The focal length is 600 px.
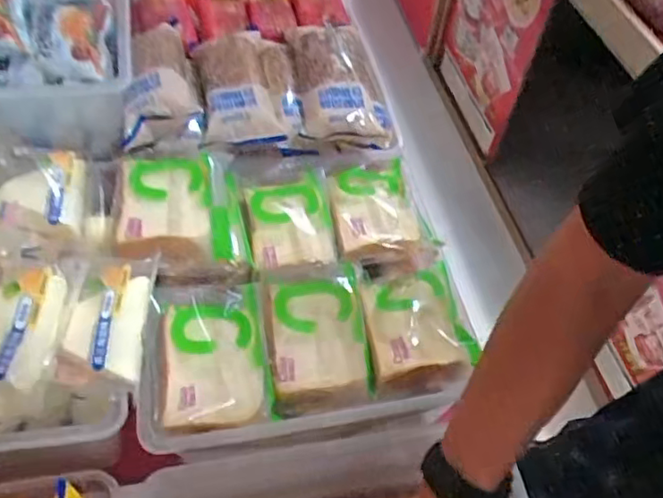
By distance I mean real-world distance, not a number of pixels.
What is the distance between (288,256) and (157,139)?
17.4 cm

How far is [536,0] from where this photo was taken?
1.324 meters

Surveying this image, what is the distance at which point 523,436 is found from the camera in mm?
391

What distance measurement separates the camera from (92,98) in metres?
0.546

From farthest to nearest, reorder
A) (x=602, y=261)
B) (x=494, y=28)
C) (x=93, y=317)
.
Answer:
(x=494, y=28) → (x=93, y=317) → (x=602, y=261)

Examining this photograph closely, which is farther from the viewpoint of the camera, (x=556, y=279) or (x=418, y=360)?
(x=418, y=360)

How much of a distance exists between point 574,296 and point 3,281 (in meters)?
0.407

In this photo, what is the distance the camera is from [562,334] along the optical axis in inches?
15.28

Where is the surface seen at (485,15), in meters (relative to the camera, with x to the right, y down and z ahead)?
(0.393, -0.594, 1.534)

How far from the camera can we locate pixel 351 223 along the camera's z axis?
23.06 inches

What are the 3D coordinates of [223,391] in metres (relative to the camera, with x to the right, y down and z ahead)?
(-0.087, 0.114, 0.486)

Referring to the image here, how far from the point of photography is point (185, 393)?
1.565 feet

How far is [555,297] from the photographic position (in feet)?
1.274

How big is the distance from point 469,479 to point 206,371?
0.219 metres

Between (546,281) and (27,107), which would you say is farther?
(27,107)

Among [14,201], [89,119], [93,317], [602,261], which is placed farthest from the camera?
[89,119]

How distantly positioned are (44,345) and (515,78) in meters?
1.367

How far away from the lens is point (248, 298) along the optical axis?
1.732ft

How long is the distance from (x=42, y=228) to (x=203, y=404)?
0.218 metres

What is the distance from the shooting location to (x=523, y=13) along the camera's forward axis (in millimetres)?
1367

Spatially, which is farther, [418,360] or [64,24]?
[64,24]

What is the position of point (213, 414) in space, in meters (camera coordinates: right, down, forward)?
(-0.092, 0.129, 0.475)

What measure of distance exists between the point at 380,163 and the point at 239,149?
150mm
